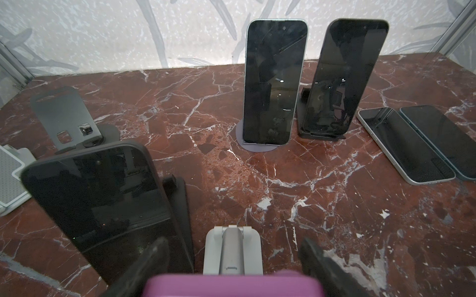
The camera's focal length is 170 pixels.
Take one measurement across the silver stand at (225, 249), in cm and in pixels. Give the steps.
Real size ≈ 6.4 cm
Endpoints: (205, 249), (261, 250)
Size in the image = √((261 - 205)² + (250 - 249)²) = 56 px
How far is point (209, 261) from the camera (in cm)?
18.2
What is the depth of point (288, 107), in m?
0.229
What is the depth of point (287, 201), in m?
0.234
